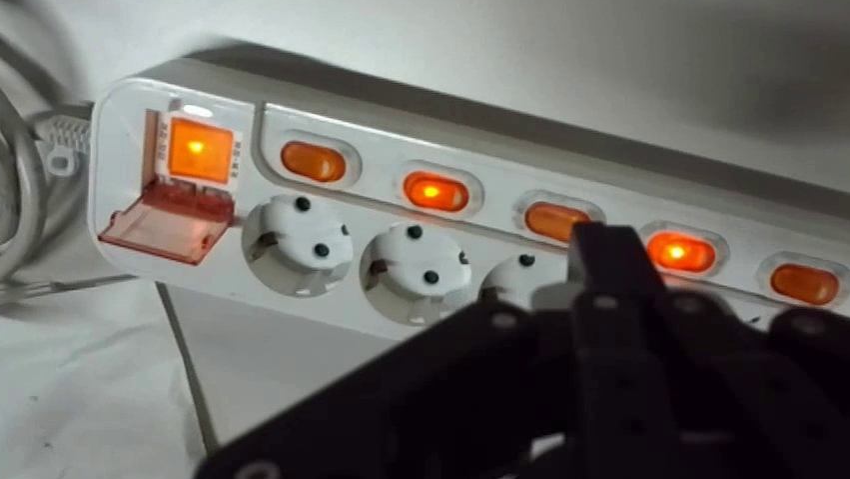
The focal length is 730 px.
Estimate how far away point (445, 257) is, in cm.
26.7
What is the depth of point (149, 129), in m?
0.25
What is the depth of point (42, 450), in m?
0.33
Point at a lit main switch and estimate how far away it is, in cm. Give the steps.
Pixel: (199, 150)
Edge pixels: (168, 145), (231, 158)
Span in pixels = sqrt((231 - 168)**2 + (158 - 145)**2) = 64 px
Real span ~ 2.2 cm
Distance from the camera = focal length * real span / span in pixels = 730 * 2.2 / 64 = 25.1 cm
